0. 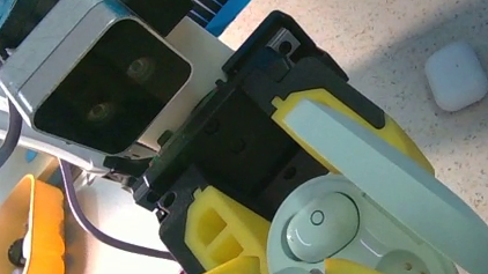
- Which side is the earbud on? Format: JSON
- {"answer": "right"}
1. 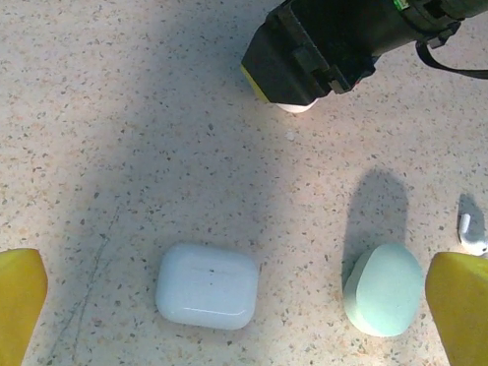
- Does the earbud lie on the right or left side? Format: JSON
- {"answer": "right"}
